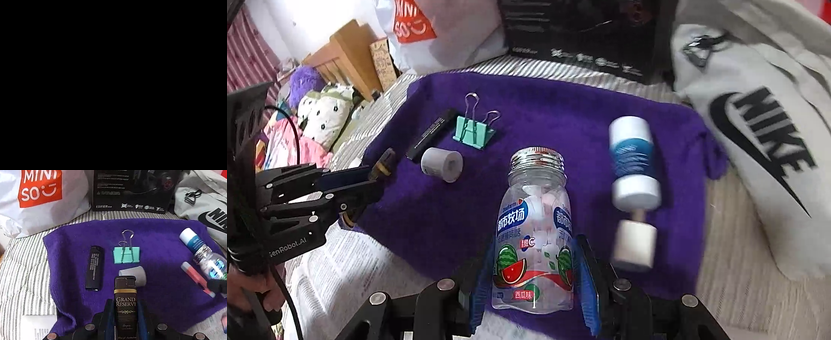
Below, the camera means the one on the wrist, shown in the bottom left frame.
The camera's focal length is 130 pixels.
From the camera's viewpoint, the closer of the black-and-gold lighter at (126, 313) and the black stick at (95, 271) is the black-and-gold lighter.
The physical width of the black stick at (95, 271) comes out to 25 mm.
